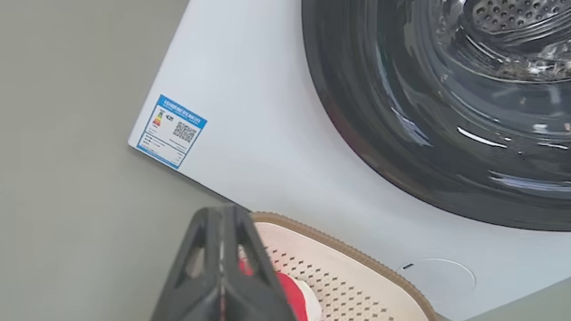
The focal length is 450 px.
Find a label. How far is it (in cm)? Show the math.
Position in the image: (175, 126)
Edges: (148, 121), (192, 144)
Apparent size = √((192 − 148)² + (144 − 121)²) = 50 px
True size ≈ 6.7 cm
Depth = focal length × true size / apparent size = 450 × 6.7 / 50 = 60.3 cm
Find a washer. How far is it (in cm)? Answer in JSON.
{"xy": [485, 73], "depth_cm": 44.3}
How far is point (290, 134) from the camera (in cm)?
54.1
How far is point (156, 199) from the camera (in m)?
0.623
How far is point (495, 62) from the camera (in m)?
0.437
